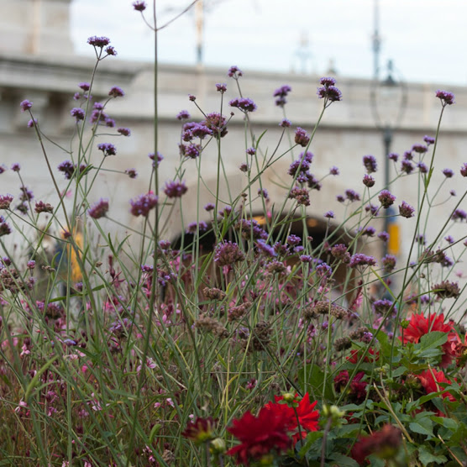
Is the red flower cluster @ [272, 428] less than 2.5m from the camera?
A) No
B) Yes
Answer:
B
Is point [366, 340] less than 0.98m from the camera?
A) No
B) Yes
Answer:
A
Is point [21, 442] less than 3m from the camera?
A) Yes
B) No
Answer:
A
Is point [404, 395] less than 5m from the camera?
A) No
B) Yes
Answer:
B
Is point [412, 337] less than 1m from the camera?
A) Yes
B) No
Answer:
B
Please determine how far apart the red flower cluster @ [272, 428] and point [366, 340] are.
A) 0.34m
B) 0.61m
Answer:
B
